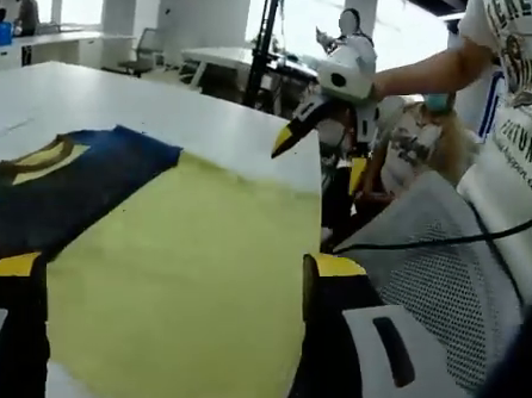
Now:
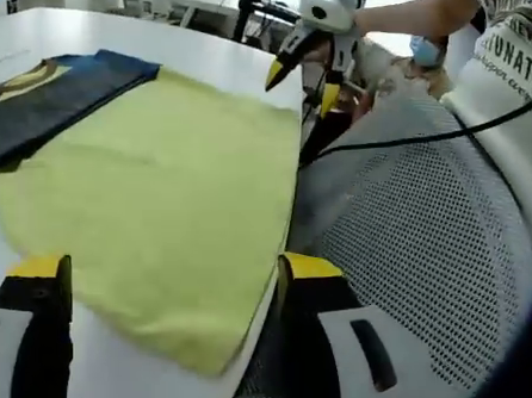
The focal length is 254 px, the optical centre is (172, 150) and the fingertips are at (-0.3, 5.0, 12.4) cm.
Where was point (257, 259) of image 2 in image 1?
[276, 365]
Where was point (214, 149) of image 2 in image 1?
[238, 252]
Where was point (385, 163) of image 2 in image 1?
[405, 268]
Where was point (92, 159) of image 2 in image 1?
[116, 267]
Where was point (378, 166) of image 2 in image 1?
[398, 270]
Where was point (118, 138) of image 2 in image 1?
[141, 240]
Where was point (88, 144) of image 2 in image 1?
[110, 247]
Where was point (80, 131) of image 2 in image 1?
[101, 230]
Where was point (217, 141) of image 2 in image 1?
[241, 241]
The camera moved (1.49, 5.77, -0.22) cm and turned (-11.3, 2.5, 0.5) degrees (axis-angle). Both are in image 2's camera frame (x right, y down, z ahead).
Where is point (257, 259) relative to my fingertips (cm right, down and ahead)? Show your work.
In image 1: (276, 365)
Lens distortion: too large to triangulate
Depth ≈ 17.4 cm
Right of the camera ≈ 6.5 cm
Down from the camera ≈ 8.4 cm
From the fingertips = (right, down, depth) - fingertips = (6.5, 8.4, 17.4) - (-0.3, 5.0, 12.4) = (6.8, 3.4, 5.0) cm
Would the fingertips close on that exact spot? no
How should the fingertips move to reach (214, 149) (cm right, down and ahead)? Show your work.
In image 1: (238, 252)
Lens distortion: too large to triangulate
Depth ≈ 27.2 cm
Right of the camera = (x - centre x) × depth / focal length = (214 - 172) × 27.2 / 254 = 4.5 cm
Down from the camera = (y - centre y) × depth / focal length = (149 - 150) × 27.2 / 254 = -0.1 cm
From the fingertips = (right, down, depth) - fingertips = (4.5, -0.1, 27.2) - (-0.3, 5.0, 12.4) = (4.8, -5.1, 14.8) cm
Would the fingertips close on that exact spot? no
